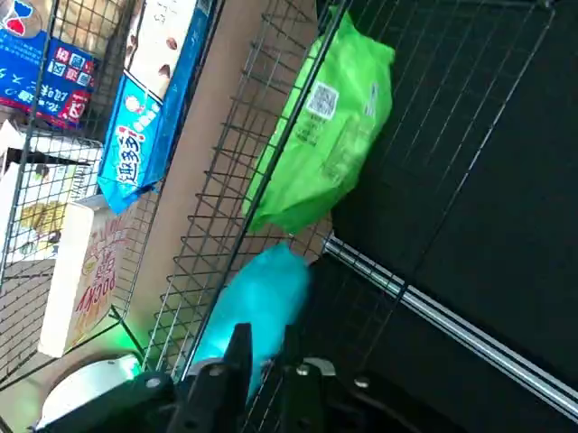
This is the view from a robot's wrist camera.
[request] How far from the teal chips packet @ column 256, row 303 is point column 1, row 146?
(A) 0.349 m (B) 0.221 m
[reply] (A) 0.349 m
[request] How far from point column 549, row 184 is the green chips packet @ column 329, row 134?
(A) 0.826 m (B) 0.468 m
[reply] (B) 0.468 m
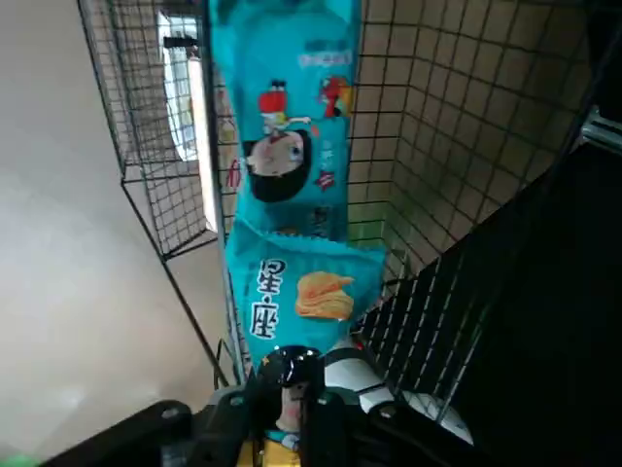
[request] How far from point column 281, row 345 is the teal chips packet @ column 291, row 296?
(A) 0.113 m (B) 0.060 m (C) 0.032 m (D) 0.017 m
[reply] (D) 0.017 m
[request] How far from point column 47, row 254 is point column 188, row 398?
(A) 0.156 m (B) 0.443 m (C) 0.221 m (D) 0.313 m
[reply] (B) 0.443 m
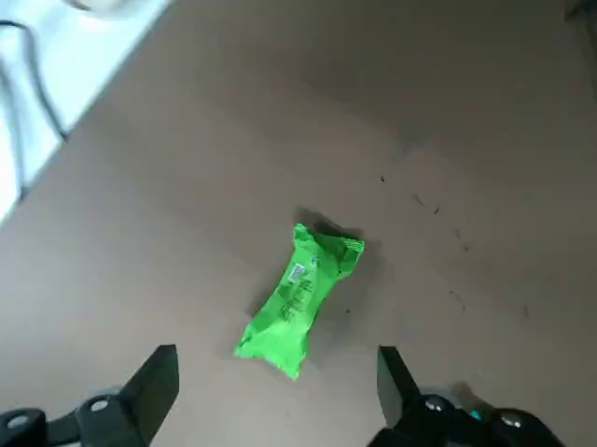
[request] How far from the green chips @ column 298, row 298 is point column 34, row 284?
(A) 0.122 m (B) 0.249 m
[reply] (B) 0.249 m
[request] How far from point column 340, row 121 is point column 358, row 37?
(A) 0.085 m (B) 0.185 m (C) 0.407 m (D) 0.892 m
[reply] (A) 0.085 m
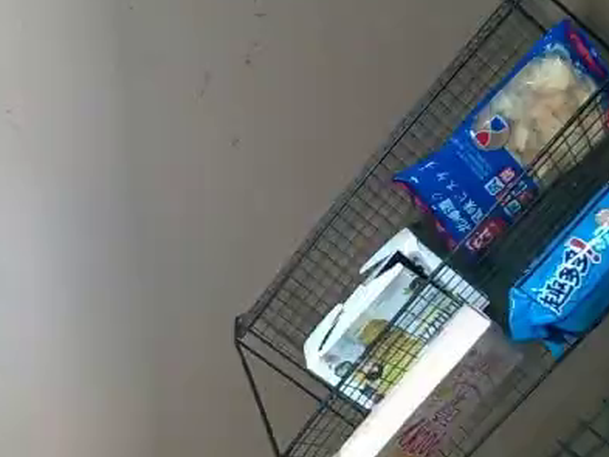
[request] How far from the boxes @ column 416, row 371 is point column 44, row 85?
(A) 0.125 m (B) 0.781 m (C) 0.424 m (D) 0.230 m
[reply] (C) 0.424 m
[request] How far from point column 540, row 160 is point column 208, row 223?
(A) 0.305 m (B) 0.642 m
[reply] (A) 0.305 m
